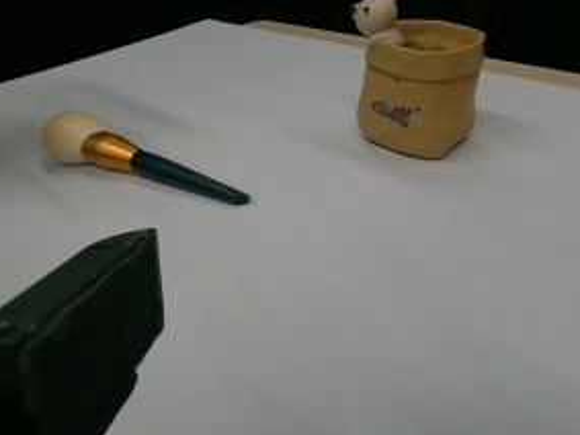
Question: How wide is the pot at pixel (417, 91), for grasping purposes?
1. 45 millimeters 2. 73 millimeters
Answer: 2.

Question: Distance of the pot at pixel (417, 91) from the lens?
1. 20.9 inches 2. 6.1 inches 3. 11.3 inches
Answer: 3.

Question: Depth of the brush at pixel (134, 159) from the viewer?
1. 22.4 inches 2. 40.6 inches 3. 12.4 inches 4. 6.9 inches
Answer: 3.

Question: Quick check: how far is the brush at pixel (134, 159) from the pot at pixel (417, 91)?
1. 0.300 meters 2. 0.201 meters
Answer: 2.

